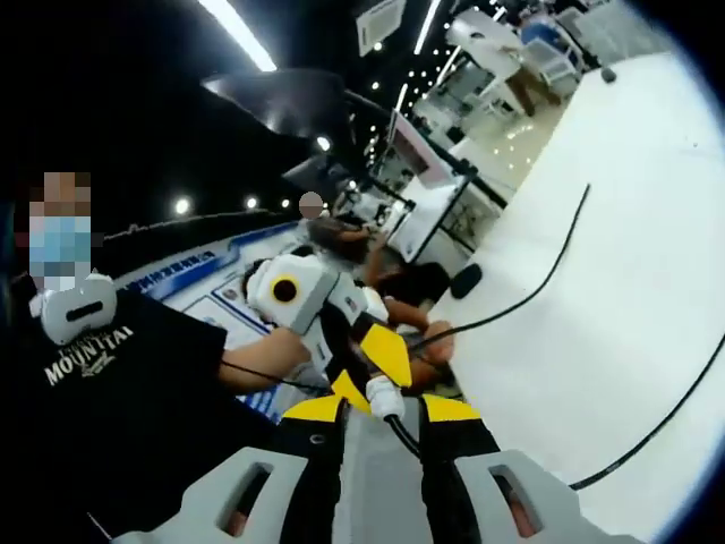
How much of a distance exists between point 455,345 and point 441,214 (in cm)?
30.2

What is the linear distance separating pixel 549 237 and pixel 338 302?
39.8 centimetres

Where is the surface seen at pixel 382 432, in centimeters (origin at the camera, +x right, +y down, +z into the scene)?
(1.2, 21.9, 29.8)

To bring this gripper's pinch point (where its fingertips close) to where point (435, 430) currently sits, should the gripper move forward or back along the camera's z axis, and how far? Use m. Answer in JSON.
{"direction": "back", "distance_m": 0.055}

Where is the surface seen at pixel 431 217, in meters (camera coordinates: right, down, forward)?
(0.153, -0.172, 0.611)

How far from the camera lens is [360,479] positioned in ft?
0.75

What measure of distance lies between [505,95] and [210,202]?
4.47 m

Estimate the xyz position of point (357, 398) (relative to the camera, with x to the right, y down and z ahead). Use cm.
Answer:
(-1.2, 8.3, 15.5)

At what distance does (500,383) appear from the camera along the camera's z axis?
0.29 metres

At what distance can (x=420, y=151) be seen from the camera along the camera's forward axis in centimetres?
57.4

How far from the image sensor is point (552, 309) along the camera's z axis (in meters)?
0.28

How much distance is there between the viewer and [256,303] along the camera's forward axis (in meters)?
0.19

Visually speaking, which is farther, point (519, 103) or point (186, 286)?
point (519, 103)

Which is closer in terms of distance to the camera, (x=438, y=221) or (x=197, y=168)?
(x=438, y=221)

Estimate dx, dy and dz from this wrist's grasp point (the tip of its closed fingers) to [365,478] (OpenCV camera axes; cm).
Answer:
(-1.5, 19.3, 10.6)

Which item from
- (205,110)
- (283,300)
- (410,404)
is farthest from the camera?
(205,110)

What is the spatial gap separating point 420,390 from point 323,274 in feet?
1.40

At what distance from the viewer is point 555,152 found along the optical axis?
0.43m

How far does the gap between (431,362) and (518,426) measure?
0.899ft

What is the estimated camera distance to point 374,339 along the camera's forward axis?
0.16m

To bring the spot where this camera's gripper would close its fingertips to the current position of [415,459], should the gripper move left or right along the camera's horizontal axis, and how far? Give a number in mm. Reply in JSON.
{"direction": "right", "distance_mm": 53}

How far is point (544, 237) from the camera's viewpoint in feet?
1.20

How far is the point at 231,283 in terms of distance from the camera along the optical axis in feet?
6.22

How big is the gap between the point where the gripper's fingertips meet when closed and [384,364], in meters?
0.02

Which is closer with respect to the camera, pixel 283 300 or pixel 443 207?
pixel 283 300

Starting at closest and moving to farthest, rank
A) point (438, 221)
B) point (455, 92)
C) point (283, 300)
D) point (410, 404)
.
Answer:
point (283, 300) < point (410, 404) < point (438, 221) < point (455, 92)

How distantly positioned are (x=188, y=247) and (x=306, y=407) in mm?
2729
